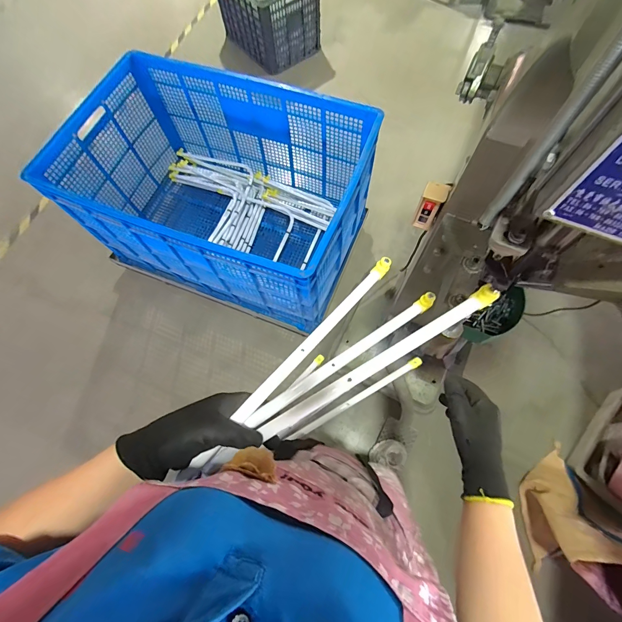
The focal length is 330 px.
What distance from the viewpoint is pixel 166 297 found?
1.570 m

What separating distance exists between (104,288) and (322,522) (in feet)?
6.393

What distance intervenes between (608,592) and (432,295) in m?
1.159

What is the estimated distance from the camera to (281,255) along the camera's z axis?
152.2 centimetres

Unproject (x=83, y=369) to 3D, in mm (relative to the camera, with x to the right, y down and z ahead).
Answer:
(-1234, 315, 1768)

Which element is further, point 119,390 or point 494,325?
point 119,390

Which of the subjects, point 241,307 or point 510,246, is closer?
point 510,246

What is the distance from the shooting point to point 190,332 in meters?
1.554

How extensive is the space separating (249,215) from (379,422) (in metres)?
1.115

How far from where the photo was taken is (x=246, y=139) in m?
1.488

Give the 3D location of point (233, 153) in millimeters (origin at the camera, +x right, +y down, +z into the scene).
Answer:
(-373, -756, 1564)

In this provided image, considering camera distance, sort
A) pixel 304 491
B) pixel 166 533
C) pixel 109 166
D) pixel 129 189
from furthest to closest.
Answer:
pixel 129 189 > pixel 109 166 > pixel 304 491 > pixel 166 533

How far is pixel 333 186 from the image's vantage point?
149.6cm

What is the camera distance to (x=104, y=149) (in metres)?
1.276

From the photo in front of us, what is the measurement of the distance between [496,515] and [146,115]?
1730 mm

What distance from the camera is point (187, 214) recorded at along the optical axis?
167.6 centimetres

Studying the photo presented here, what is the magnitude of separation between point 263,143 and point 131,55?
21.92 inches

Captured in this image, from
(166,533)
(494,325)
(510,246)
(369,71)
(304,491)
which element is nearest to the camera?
(166,533)

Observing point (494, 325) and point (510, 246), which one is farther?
point (494, 325)

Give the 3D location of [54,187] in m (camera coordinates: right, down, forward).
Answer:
(-0.874, -0.421, 1.113)

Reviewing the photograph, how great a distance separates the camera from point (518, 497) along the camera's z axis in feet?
4.163

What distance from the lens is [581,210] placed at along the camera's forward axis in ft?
0.659

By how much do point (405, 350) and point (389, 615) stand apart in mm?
253
